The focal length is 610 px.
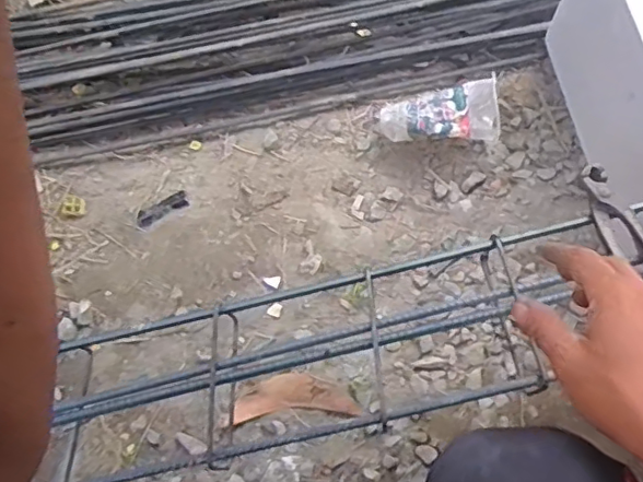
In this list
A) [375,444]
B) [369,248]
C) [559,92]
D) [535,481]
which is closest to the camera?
[535,481]

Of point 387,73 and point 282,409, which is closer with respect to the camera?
point 282,409

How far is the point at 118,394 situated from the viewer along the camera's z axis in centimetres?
53.1

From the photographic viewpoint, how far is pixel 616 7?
2.195ft

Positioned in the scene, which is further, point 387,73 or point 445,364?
point 387,73

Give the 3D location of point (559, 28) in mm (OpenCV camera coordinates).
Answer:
(320, -286, 826)

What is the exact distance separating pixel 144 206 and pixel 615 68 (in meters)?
0.61

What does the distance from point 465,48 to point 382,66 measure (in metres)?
0.13

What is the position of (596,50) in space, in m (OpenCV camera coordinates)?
(0.332, -0.230, 0.739)

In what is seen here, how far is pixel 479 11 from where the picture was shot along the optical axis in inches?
36.29

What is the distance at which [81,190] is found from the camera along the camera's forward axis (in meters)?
0.83

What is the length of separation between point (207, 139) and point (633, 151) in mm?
540

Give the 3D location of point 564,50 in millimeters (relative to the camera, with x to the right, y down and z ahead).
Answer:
(326, -255, 822)

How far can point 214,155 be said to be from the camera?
0.85 metres

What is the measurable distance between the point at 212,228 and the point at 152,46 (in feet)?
0.93

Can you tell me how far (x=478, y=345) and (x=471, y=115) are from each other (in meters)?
0.29

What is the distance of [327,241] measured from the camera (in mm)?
785

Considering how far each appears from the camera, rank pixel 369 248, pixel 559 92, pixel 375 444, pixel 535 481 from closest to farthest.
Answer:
pixel 535 481, pixel 375 444, pixel 369 248, pixel 559 92

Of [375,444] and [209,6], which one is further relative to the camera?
[209,6]

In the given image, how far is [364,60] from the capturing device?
89.1 centimetres

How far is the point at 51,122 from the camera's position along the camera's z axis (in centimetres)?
86.1

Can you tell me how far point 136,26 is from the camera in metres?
0.88
